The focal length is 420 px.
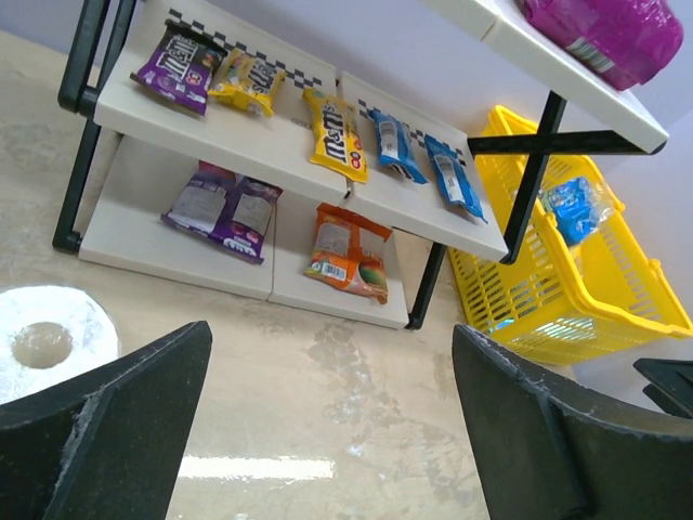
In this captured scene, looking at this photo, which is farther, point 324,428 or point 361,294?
point 361,294

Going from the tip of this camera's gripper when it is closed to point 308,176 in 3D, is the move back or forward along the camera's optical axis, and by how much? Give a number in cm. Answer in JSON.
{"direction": "forward", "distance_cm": 26.1}

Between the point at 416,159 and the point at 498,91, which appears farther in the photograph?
the point at 498,91

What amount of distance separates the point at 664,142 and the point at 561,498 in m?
0.44

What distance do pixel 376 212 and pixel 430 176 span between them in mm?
134

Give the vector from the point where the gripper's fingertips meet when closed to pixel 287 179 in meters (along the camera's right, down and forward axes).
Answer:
(-0.055, -0.105, 0.255)

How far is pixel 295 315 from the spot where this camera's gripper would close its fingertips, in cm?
45.8

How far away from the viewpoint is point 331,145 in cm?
43.5

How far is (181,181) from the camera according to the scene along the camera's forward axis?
1.904 feet

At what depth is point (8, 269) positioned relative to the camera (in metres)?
0.44

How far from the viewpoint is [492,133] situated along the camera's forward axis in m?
0.79

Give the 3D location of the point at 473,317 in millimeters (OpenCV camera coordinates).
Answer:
(218, 99, 766)

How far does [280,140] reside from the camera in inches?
16.53

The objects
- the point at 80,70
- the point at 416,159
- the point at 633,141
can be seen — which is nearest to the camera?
the point at 80,70

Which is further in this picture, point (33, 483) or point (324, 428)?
point (324, 428)

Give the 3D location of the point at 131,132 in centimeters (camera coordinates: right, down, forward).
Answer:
(-18.3, -10.8, 34.6)

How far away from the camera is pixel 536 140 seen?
54.5 centimetres

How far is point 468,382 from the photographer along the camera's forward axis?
0.13 m

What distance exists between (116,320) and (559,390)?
0.49 m

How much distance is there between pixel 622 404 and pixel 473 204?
0.45m

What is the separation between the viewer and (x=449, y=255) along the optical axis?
858 millimetres

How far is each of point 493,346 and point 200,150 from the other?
0.33 meters

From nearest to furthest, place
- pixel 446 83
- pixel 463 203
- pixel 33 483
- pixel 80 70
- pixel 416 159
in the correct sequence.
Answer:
pixel 33 483
pixel 80 70
pixel 463 203
pixel 416 159
pixel 446 83

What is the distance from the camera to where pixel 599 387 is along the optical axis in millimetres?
876

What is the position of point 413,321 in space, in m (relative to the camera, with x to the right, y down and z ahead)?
(0.096, 0.093, 0.682)

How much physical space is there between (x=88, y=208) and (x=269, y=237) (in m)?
0.23

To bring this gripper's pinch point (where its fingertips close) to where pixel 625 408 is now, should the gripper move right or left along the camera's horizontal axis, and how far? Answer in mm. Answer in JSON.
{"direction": "right", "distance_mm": 59}
